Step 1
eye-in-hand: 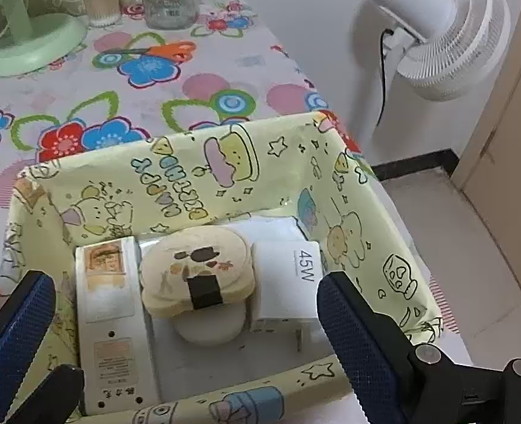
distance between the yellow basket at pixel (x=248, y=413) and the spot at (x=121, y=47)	47.9 centimetres
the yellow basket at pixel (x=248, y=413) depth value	12.6 centimetres
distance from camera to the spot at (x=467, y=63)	52.5 centimetres
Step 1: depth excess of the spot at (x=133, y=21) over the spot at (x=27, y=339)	42.2 centimetres
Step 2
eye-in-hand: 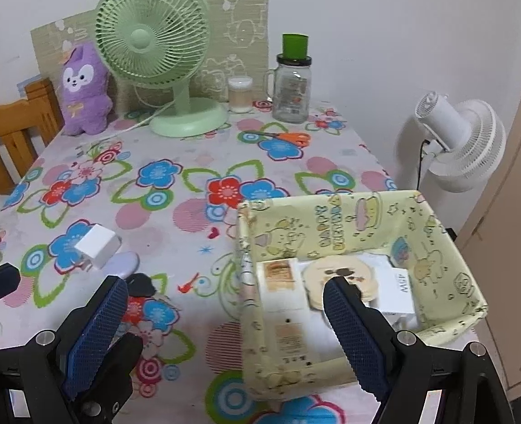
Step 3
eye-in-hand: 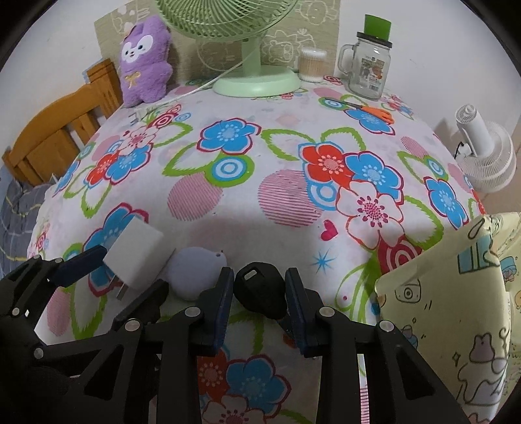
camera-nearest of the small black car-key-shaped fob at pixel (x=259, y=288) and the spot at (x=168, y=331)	the spot at (x=168, y=331)
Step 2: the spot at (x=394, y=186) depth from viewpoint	43.2 centimetres
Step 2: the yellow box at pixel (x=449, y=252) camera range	21.3 centimetres
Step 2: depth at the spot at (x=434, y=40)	57.6 centimetres
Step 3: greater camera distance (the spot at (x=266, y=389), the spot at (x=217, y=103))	the spot at (x=217, y=103)
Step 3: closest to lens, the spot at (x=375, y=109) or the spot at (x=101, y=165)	the spot at (x=101, y=165)
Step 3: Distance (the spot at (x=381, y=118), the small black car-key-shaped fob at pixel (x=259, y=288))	32.9 centimetres
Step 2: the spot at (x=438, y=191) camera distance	100.4 centimetres
